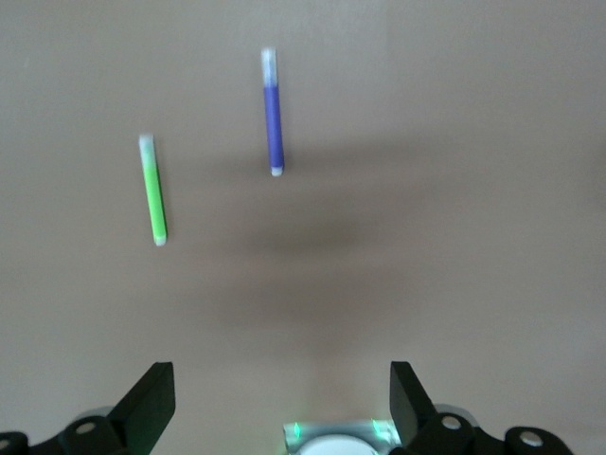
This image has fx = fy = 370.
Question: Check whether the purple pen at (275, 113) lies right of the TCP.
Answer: No.

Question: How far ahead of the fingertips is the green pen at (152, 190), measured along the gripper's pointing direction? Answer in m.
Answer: Approximately 0.288 metres.

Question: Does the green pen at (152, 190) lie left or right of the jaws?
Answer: Pretty sure it's left.

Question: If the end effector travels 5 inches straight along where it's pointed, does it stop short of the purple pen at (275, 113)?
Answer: Yes.

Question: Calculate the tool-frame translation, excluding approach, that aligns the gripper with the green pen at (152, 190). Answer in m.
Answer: It's 0.176 metres left and 0.088 metres up.

